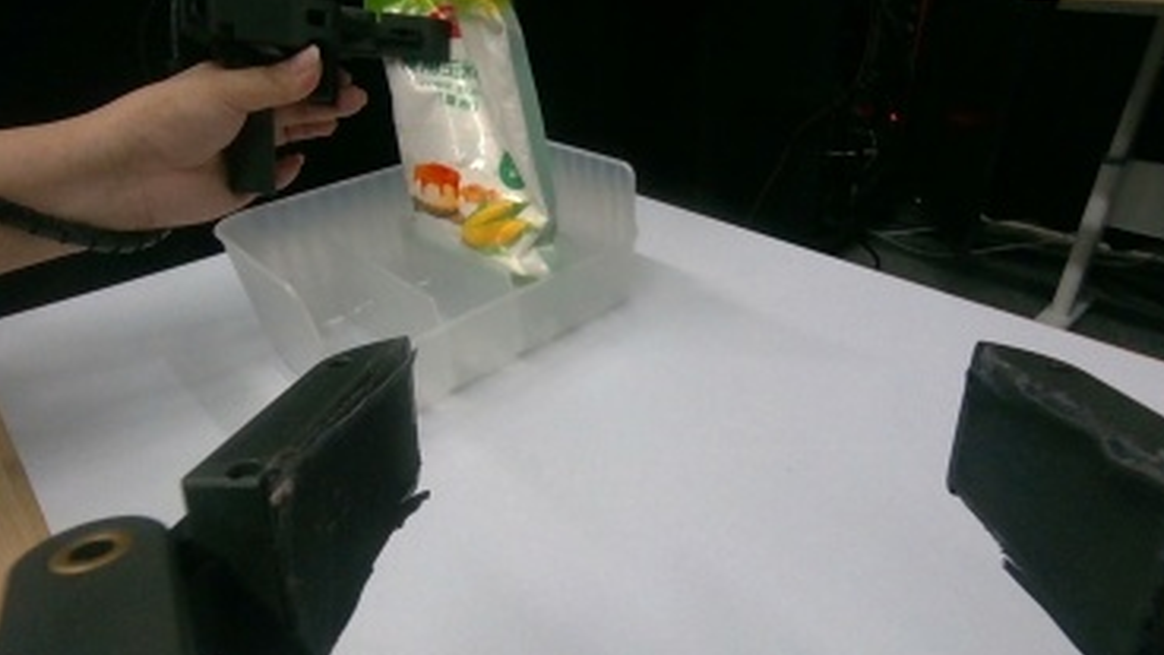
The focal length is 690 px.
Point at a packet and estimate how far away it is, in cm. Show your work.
Position in the image: (466, 102)
Endpoints: (399, 137), (538, 108)
Apparent size = √((538 − 399)² + (137 − 108)²) = 142 px
True size ≈ 9.0 cm
Distance from the camera = focal length × true size / apparent size = 690 × 9.0 / 142 = 43.7 cm
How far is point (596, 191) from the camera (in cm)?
48.2
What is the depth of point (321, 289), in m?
0.454
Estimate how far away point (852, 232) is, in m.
2.003
